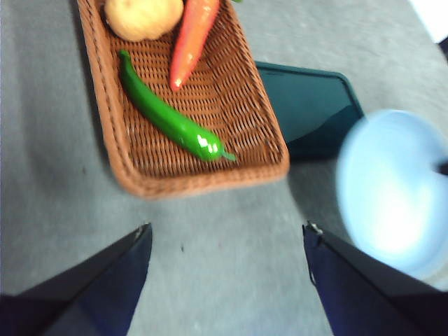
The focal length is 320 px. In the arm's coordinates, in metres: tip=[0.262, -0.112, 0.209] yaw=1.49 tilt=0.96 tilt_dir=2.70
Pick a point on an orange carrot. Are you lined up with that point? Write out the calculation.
Orange carrot: pixel (192, 36)
Spot straight below the gripper: (131, 294)
Offset right in the picture ≈ 0.018 m
Offset up in the picture ≈ 0.278 m
Picture right, in the arm's axes = (cos(yaw), sin(yaw)) = (cos(1.49), sin(1.49)) = (0.081, 0.997)
Picture up, in the arm's axes = (-sin(yaw), cos(yaw)) = (-0.997, 0.081)
Move = offset right × picture right + offset up × picture up = 0.018 × (0.081, 0.997) + 0.278 × (-0.997, 0.081) = (-0.276, 0.040) m
Goal = tip + move = (0.262, -0.112) + (-0.276, 0.040) = (-0.014, -0.072) m
Length of the move = √((-0.276)² + 0.040²) = 0.279 m
Lined up (within 0.02 m)? 0.279 ≥ 0.02, so no
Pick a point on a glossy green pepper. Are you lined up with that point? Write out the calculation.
Glossy green pepper: pixel (169, 116)
Spot straight below the gripper: (131, 294)
Offset right in the picture ≈ 0.004 m
Offset up in the picture ≈ 0.171 m
Picture right, in the arm's axes = (cos(yaw), sin(yaw)) = (cos(1.49), sin(1.49)) = (0.081, 0.997)
Picture up, in the arm's axes = (-sin(yaw), cos(yaw)) = (-0.997, 0.081)
Move = offset right × picture right + offset up × picture up = 0.004 × (0.081, 0.997) + 0.171 × (-0.997, 0.081) = (-0.170, 0.018) m
Goal = tip + move = (0.262, -0.112) + (-0.170, 0.018) = (0.092, -0.094) m
Length of the move = √((-0.170)² + 0.018²) = 0.171 m
Lined up (within 0.02 m)? 0.171 ≥ 0.02, so no
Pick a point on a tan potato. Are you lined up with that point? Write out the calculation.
Tan potato: pixel (141, 15)
Spot straight below the gripper: (131, 294)
Offset right in the picture ≈ -0.044 m (measured parallel to the ground, though from here the point appears right of the landing spot)
Offset up in the picture ≈ 0.269 m
Picture right, in the arm's axes = (cos(yaw), sin(yaw)) = (cos(1.49), sin(1.49)) = (0.081, 0.997)
Picture up, in the arm's axes = (-sin(yaw), cos(yaw)) = (-0.997, 0.081)
Move = offset right × picture right + offset up × picture up = -0.044 × (0.081, 0.997) + 0.269 × (-0.997, 0.081) = (-0.272, -0.022) m
Goal = tip + move = (0.262, -0.112) + (-0.272, -0.022) = (-0.010, -0.134) m
Length of the move = √((-0.272)² + (-0.022)²) = 0.273 m
Lined up (within 0.02 m)? 0.273 ≥ 0.02, so no
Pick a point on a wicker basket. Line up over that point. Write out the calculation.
Wicker basket: pixel (262, 134)
Spot straight below the gripper: (131, 294)
Offset right in the picture ≈ 0.113 m
Offset up in the picture ≈ 0.175 m
Picture right, in the arm's axes = (cos(yaw), sin(yaw)) = (cos(1.49), sin(1.49)) = (0.081, 0.997)
Picture up, in the arm's axes = (-sin(yaw), cos(yaw)) = (-0.997, 0.081)
Move = offset right × picture right + offset up × picture up = 0.113 × (0.081, 0.997) + 0.175 × (-0.997, 0.081) = (-0.165, 0.127) m
Goal = tip + move = (0.262, -0.112) + (-0.165, 0.127) = (0.097, 0.015) m
Length of the move = √((-0.165)² + 0.127²) = 0.208 m
Lined up before the move (within 0.02 m)? 0.208 ≥ 0.02, so no
